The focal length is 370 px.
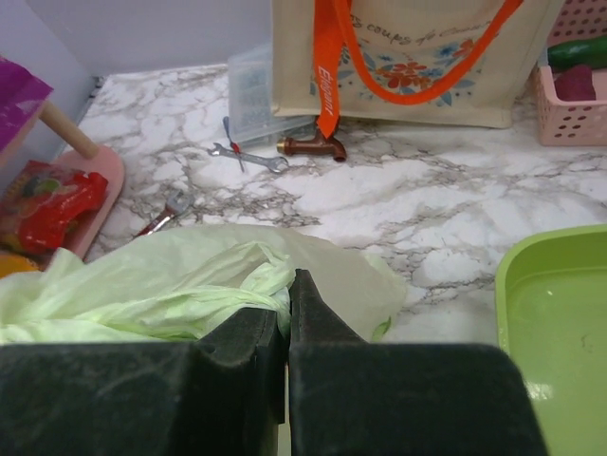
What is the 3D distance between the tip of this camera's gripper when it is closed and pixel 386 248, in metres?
0.34

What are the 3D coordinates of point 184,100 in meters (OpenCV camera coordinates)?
(-0.233, -0.249, 0.711)

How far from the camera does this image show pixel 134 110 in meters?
0.73

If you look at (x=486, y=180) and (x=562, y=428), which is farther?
(x=486, y=180)

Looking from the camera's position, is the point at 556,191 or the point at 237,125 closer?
the point at 556,191

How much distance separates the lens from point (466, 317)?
0.41 metres

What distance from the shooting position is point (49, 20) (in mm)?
729

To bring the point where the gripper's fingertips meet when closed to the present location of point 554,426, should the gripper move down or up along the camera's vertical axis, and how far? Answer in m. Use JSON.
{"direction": "down", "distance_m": 0.164}

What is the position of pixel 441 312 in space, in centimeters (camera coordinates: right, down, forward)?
(15.4, 9.3, 42.1)

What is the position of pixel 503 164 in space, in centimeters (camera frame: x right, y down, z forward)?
(26.1, -8.6, 49.0)

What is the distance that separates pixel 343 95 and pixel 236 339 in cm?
50.3

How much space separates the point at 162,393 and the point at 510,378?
3.0cm

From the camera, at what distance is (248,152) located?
602 millimetres

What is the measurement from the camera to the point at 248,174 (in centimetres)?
58.5

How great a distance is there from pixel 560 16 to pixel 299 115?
0.39m

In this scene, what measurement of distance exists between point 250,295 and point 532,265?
36.9 cm

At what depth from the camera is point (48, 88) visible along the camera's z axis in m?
0.44

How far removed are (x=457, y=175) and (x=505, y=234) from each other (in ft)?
0.33

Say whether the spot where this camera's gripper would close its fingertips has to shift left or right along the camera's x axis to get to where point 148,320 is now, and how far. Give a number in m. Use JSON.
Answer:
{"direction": "left", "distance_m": 0.050}

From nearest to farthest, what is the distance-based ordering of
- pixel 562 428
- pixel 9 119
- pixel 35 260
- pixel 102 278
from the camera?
pixel 102 278 → pixel 562 428 → pixel 9 119 → pixel 35 260

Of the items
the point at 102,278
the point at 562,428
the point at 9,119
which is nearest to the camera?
the point at 102,278

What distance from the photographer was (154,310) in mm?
130

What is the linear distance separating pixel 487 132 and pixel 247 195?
35.7cm

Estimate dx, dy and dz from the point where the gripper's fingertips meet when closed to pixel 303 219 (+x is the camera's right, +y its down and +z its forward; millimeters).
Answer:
(3, -34, 373)

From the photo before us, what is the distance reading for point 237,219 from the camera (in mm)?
549

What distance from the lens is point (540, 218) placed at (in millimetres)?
444

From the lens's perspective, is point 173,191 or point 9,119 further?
point 173,191
